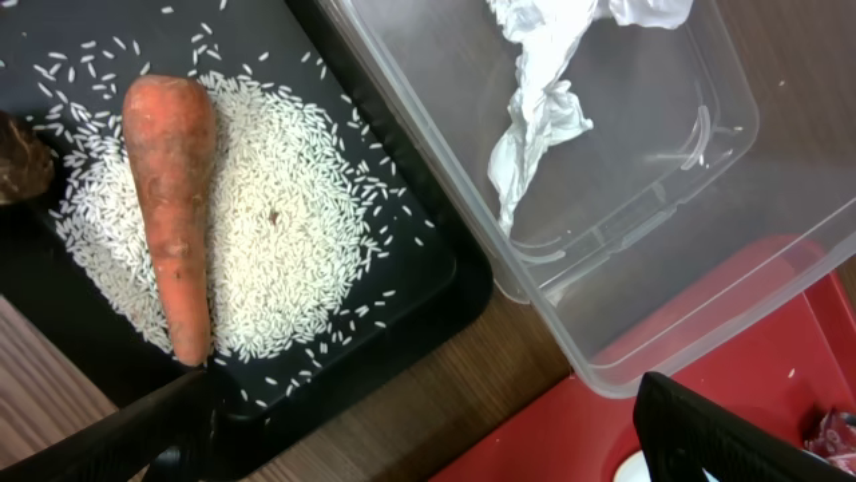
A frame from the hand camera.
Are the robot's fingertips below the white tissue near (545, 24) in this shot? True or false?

True

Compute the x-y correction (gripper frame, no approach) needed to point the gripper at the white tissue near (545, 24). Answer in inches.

2 inches to the right; 3 inches up

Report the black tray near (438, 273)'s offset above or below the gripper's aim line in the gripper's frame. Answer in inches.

2 inches down

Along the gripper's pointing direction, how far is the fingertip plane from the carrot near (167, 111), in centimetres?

12 centimetres

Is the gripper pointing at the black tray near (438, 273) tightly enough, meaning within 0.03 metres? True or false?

False

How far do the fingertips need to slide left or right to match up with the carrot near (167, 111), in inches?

4 inches to the left

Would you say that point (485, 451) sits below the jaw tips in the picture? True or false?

True

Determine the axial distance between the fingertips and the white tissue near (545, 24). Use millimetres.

157 millimetres

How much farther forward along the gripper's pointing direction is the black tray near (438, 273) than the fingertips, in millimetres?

151 millimetres

